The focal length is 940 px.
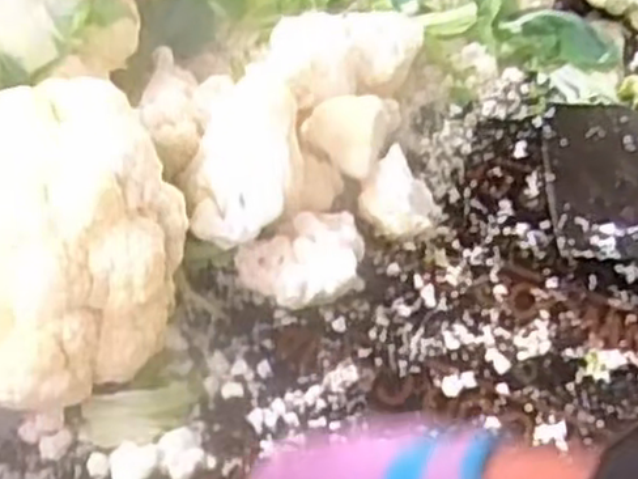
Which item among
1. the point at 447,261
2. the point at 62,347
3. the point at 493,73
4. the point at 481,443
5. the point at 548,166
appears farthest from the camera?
the point at 493,73

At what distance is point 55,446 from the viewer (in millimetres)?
536

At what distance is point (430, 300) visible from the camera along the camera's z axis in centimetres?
62.6

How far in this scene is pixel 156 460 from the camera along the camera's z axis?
52.8 cm

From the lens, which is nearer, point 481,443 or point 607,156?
point 481,443

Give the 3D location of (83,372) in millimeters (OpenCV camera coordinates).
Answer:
(-131, 74, 519)

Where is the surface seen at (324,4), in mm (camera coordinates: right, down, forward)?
(5, -199, 799)

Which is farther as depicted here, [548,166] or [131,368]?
[548,166]

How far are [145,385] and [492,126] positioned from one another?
14.09 inches

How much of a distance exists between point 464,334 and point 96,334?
0.765 ft

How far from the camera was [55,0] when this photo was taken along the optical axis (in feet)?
2.123

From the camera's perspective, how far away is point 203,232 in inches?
23.05

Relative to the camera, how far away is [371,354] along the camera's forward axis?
594 mm

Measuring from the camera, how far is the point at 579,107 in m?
0.766

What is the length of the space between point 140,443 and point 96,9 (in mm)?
313

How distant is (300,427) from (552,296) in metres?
0.197

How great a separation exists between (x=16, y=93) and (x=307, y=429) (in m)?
0.261

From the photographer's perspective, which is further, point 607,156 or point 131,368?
point 607,156

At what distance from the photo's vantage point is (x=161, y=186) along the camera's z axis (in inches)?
21.64

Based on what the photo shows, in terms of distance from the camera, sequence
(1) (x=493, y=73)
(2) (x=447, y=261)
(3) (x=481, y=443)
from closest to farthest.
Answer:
(3) (x=481, y=443)
(2) (x=447, y=261)
(1) (x=493, y=73)

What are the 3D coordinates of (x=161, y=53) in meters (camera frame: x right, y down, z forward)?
(-0.124, -0.147, 0.737)

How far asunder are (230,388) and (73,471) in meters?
0.103

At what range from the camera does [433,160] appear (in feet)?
2.378
